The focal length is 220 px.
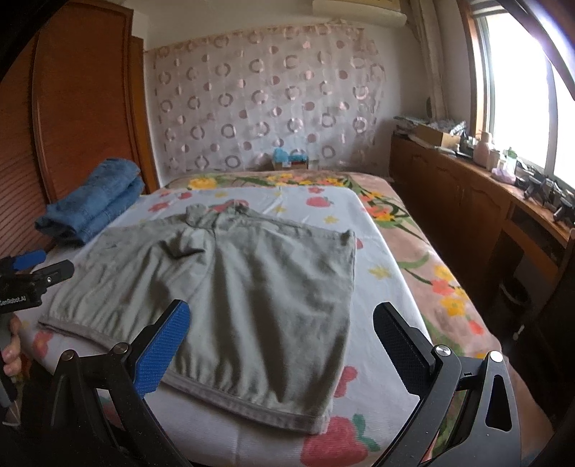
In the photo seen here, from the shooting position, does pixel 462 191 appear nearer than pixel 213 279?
No

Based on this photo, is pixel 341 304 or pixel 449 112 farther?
pixel 449 112

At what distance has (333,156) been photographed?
1.990 metres

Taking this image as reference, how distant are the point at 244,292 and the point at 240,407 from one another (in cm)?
11.8

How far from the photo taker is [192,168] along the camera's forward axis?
2.117m

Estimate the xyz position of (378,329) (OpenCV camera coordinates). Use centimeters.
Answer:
(4.8, 4.6, 9.6)

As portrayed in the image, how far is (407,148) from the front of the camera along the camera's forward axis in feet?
5.203

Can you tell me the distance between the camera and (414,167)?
151.7 cm

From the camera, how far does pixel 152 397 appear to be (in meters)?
0.119

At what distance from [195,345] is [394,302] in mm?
194

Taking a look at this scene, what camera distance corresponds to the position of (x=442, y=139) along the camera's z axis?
3.808 ft

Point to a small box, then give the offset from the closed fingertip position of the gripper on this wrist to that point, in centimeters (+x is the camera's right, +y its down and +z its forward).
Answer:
(291,162), offset (8.6, -71.9, 178.8)

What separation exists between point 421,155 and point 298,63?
4.353ft

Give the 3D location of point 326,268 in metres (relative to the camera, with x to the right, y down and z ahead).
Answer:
(0.050, 0.034, 0.241)

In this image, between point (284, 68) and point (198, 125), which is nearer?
point (284, 68)

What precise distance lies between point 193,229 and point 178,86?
85.58 inches

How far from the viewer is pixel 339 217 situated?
358 millimetres

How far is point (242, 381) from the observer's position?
0.137 meters

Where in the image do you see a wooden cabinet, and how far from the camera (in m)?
(467, 201), 0.941 m
